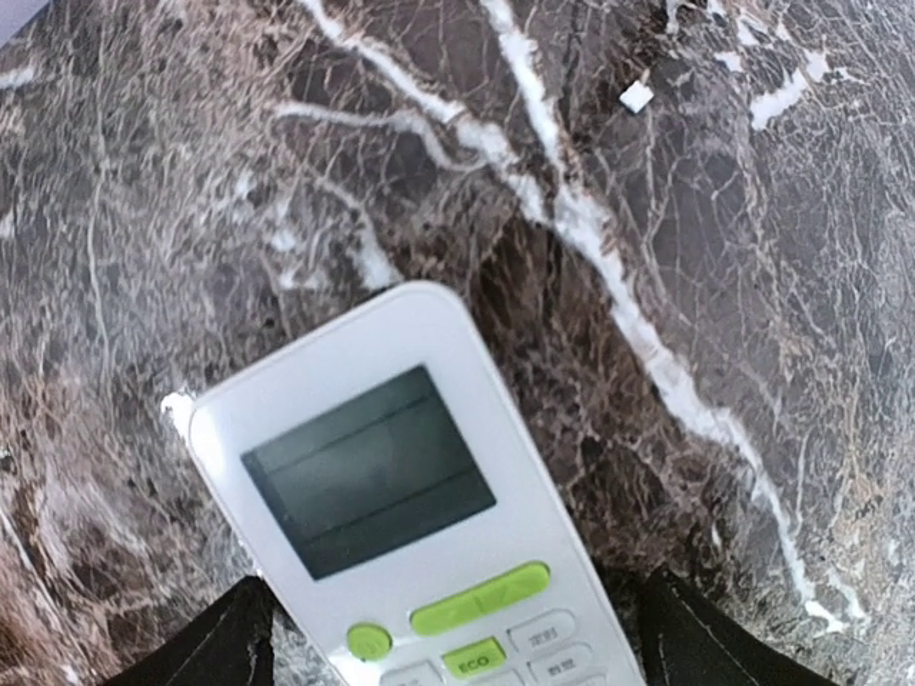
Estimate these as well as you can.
How would the gripper need to translate, in its own coordinates, for its tips to touch the small white fleck @ (636, 96)?
37 millimeters right, 99 millimeters up and 39 millimeters forward
gripper-frame offset to the white remote control @ (369, 460)?
15 millimeters left, 37 millimeters up and 3 millimeters forward
